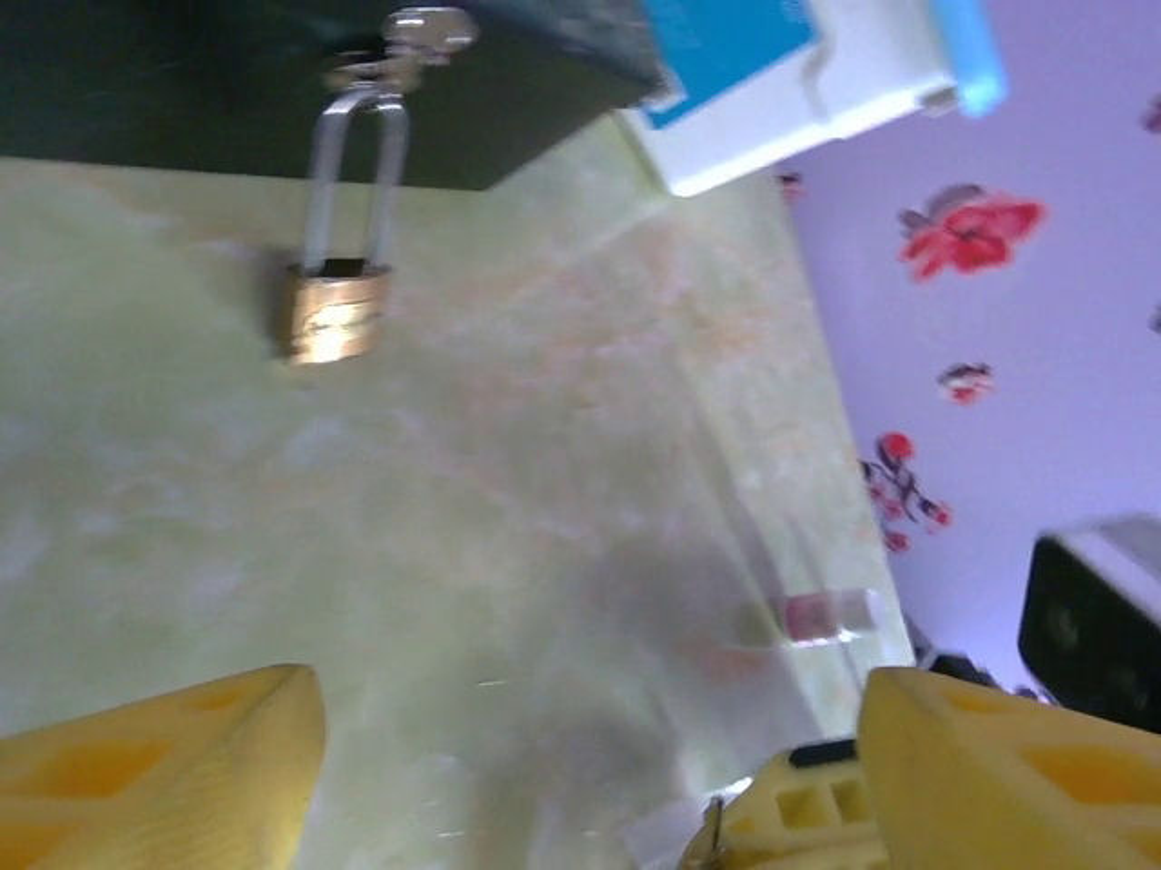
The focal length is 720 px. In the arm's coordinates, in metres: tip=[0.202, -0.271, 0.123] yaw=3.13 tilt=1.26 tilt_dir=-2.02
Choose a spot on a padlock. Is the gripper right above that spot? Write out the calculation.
Padlock: at (332, 318)
Spot straight below the gripper: (189, 720)
Error right in the picture ≈ -0.001 m
Error up in the picture ≈ 0.100 m
Picture right, in the arm's axes = (cos(yaw), sin(yaw)) = (cos(3.13), sin(3.13)) = (-1.000, 0.012)
Picture up, in the arm's axes = (-sin(yaw), cos(yaw)) = (-0.012, -1.000)
Move = error right × picture right + error up × picture up = -0.001 × (-1.000, 0.012) + 0.100 × (-0.012, -1.000) = (0.000, -0.100) m
Target = tip + move = (0.202, -0.271) + (0.000, -0.100) = (0.202, -0.371) m
Distance to move = √(0.000² + (-0.100)²) = 0.100 m
Lined up (within 0.02 m)? 0.100 ≥ 0.02, so no
